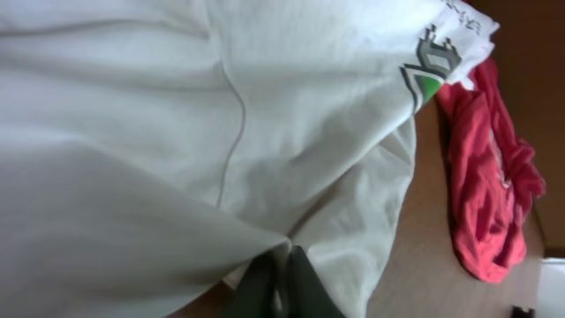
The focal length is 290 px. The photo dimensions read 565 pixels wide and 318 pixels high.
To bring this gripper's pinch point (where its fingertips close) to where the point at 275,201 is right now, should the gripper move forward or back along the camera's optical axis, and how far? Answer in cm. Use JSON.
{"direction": "forward", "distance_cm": 5.0}

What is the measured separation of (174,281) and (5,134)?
75mm

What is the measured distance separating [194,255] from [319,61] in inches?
5.55

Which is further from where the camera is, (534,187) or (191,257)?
(534,187)

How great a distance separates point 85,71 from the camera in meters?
0.108

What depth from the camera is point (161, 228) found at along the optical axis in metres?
0.111

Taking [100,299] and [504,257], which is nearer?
[100,299]

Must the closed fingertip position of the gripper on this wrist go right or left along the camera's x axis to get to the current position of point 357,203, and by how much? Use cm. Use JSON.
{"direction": "right", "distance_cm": 4.2}

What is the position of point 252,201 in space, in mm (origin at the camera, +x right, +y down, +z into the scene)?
(-16, 21, 140)

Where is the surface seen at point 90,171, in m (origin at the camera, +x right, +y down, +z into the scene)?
(-0.070, 0.004, 0.103)

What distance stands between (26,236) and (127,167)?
36 mm

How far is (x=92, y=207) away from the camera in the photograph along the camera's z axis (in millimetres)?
101

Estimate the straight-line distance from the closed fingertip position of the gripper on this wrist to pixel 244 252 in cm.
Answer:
2.9

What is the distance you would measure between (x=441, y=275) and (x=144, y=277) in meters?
0.271

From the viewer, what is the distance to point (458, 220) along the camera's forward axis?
317 millimetres

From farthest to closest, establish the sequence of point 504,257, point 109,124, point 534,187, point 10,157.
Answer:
1. point 534,187
2. point 504,257
3. point 109,124
4. point 10,157

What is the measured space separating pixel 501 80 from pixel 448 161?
0.365 meters

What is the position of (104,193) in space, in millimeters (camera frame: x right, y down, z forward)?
(-66, 12, 104)

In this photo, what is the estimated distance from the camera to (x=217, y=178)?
0.133m

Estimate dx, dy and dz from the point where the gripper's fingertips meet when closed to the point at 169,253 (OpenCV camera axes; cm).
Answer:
(-4.4, 0.3, 1.5)

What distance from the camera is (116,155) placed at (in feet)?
0.359

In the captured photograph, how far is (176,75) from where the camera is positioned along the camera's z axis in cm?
13.1

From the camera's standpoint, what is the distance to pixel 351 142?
0.560 feet

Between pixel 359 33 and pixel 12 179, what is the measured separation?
21.4cm

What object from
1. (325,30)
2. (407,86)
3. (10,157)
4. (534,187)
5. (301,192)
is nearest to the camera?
(10,157)

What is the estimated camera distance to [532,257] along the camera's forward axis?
525 mm

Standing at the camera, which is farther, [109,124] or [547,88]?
[547,88]
